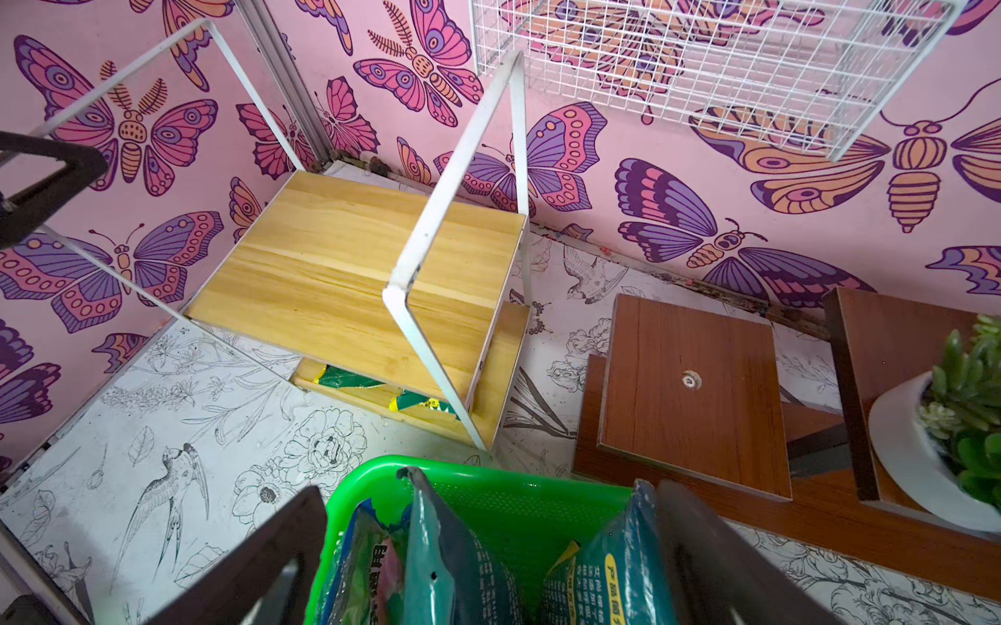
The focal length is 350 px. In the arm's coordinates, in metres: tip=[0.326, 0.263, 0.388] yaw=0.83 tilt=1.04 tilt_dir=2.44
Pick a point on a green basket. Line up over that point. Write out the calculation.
Green basket: at (526, 513)
Where the gripper would land: (511, 541)
Error right in the picture ≈ 0.018 m
Error up in the picture ≈ 0.023 m
Picture right, in the arm's axes = (cos(yaw), sin(yaw)) = (cos(0.83), sin(0.83)) = (0.675, 0.738)
Picture up, in the arm's axes = (-sin(yaw), cos(yaw)) = (-0.738, 0.675)
Move = error right · picture right + error up · picture up = 0.018 · (0.675, 0.738) + 0.023 · (-0.738, 0.675) = (-0.005, 0.029) m
New position = tip + move = (0.326, 0.263) + (-0.005, 0.029) = (0.321, 0.292) m
Length of the move = √((-0.005)² + 0.029²) = 0.029 m
Already lined up (within 0.02 m)? 0.029 ≥ 0.02, so no
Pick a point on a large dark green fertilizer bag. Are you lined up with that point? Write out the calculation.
Large dark green fertilizer bag: at (460, 584)
Where the gripper would land: (511, 541)
Error right in the picture ≈ -0.018 m
Error up in the picture ≈ -0.020 m
Picture right, in the arm's axes = (cos(yaw), sin(yaw)) = (cos(0.83), sin(0.83)) = (0.675, 0.738)
Picture up, in the arm's axes = (-sin(yaw), cos(yaw)) = (-0.738, 0.675)
Move = error right · picture right + error up · picture up = -0.018 · (0.675, 0.738) + (-0.020) · (-0.738, 0.675) = (0.003, -0.027) m
New position = tip + move = (0.326, 0.263) + (0.003, -0.027) = (0.329, 0.236) m
Length of the move = √(0.003² + (-0.027)²) = 0.027 m
Lined up (within 0.02 m)? 0.027 ≥ 0.02, so no
